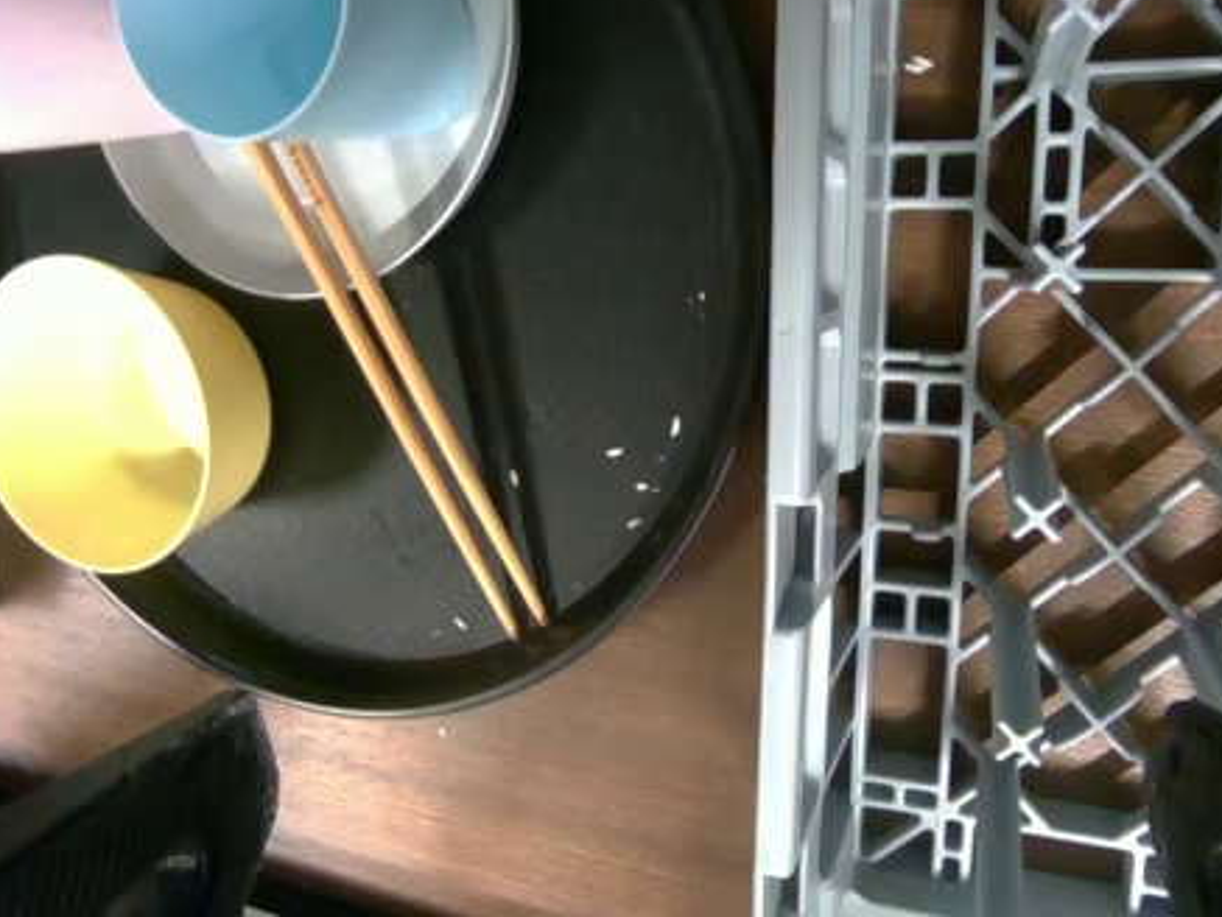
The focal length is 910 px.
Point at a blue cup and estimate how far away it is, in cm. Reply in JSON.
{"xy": [297, 32], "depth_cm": 28.4}
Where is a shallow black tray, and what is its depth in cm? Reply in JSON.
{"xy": [583, 297], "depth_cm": 31.9}
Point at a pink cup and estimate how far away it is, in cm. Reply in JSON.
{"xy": [43, 90], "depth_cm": 26.6}
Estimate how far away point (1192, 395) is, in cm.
26.4
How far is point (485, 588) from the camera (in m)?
0.34
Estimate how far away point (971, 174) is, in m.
0.26
